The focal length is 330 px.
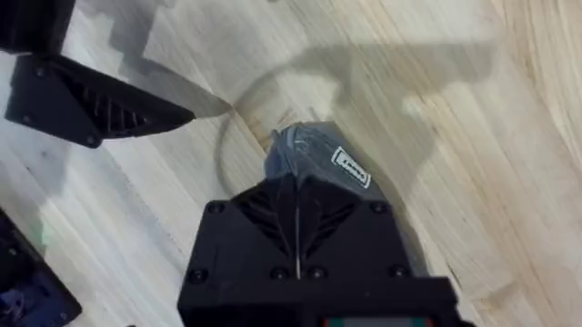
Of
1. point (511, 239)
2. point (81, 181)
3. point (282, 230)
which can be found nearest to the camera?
point (282, 230)

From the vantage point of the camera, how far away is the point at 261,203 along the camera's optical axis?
0.17 metres

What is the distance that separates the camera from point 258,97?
30.6 centimetres

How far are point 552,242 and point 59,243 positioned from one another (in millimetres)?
501

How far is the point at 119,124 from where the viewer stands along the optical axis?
0.22 metres

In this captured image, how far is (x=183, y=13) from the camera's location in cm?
29.7

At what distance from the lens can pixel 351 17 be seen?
0.28 metres

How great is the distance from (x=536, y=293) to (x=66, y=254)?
488mm

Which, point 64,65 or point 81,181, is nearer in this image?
point 64,65

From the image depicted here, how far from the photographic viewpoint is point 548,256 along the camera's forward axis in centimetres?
30.8

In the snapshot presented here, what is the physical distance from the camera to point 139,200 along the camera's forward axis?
0.34 m

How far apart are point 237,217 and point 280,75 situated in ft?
0.57

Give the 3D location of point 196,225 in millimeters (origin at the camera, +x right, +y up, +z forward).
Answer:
(-101, -69, 343)

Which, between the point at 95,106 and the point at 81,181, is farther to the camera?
the point at 81,181

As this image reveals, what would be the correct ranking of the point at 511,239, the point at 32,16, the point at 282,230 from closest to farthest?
the point at 282,230
the point at 32,16
the point at 511,239

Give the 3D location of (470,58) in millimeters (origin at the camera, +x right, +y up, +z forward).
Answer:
(147, 84, 278)

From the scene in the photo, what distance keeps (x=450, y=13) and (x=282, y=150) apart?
0.597ft

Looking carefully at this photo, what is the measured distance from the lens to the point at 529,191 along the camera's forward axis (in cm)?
29.7

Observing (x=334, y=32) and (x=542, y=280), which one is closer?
(x=334, y=32)

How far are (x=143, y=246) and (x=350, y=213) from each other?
10.93 inches

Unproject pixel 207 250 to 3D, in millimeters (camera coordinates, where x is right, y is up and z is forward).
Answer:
(-37, -39, 142)

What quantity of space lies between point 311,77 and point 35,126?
0.20m

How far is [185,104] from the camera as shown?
12.42 inches
